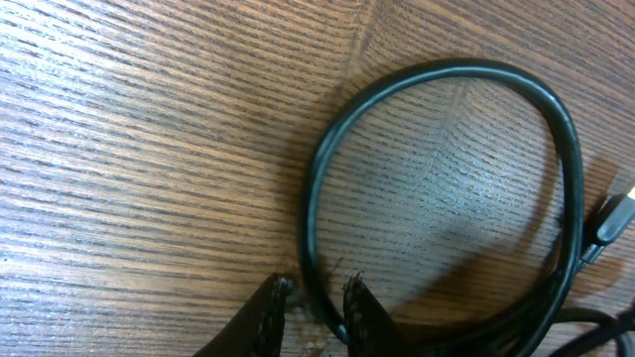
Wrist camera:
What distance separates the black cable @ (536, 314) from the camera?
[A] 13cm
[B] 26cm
A
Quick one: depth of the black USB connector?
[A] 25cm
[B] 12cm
B
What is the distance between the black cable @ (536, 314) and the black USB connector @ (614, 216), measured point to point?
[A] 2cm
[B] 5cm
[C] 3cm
B
